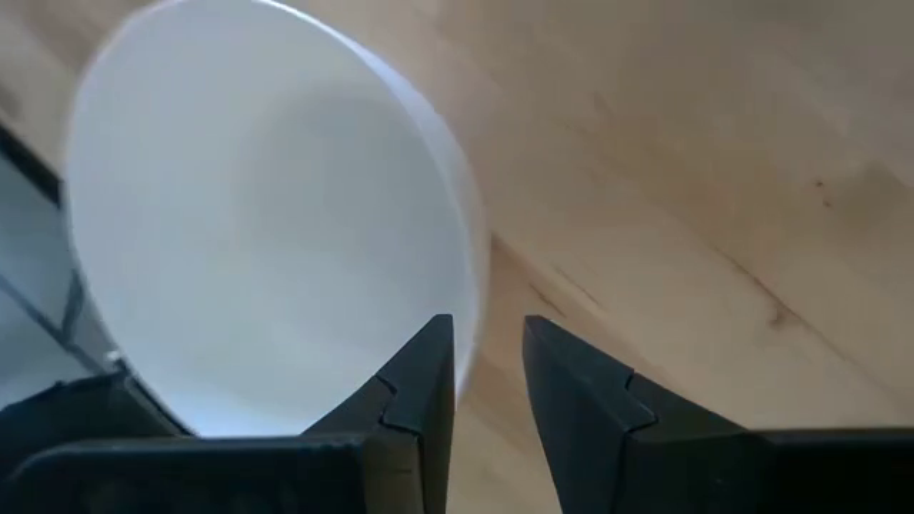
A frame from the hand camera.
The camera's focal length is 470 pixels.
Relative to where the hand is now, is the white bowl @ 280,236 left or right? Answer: Confirmed: left.
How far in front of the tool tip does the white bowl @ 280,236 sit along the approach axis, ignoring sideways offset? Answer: Looks like 100 mm.
